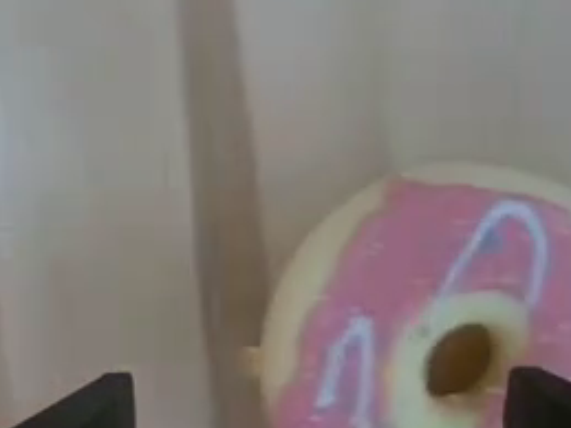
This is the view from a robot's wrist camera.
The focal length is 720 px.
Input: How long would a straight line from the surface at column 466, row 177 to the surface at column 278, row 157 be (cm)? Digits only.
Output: 4
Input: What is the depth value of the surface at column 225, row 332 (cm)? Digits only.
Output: 16
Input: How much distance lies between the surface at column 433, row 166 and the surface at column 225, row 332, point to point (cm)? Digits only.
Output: 6
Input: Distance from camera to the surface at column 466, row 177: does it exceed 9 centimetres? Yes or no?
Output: Yes
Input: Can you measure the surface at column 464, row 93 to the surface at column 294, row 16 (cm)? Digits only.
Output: 4
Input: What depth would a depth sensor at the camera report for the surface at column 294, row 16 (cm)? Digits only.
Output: 15
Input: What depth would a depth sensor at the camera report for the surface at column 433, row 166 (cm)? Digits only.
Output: 16
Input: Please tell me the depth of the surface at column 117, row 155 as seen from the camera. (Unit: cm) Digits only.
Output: 15
